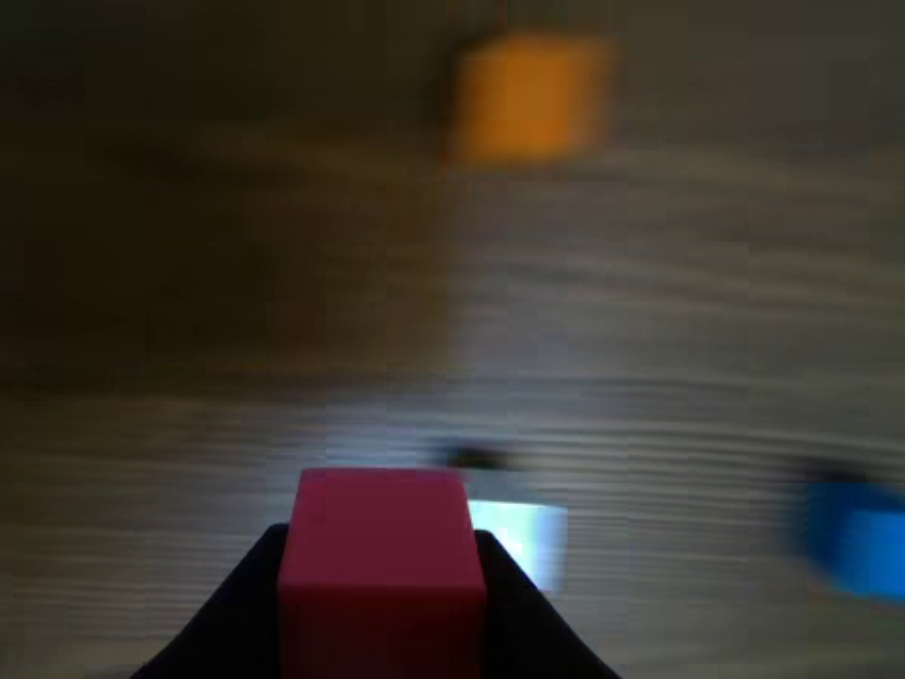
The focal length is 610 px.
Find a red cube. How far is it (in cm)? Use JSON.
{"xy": [379, 581], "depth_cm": 7.4}
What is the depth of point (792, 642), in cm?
20.9
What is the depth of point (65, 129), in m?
0.175
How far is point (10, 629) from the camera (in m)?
0.194
